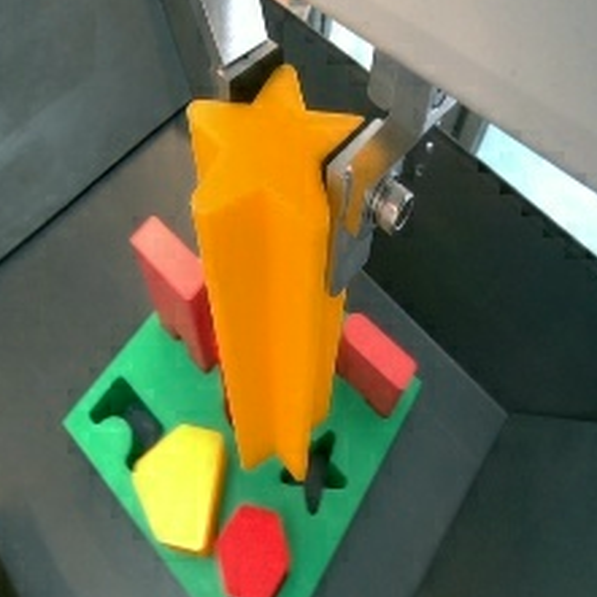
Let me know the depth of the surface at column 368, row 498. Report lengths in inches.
about 15.7 in

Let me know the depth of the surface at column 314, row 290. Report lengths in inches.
about 5.3 in

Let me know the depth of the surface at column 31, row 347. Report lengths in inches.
about 17.0 in

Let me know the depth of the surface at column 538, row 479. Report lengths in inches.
about 14.8 in

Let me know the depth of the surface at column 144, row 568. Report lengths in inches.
about 14.3 in

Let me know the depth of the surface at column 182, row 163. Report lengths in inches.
about 21.4 in

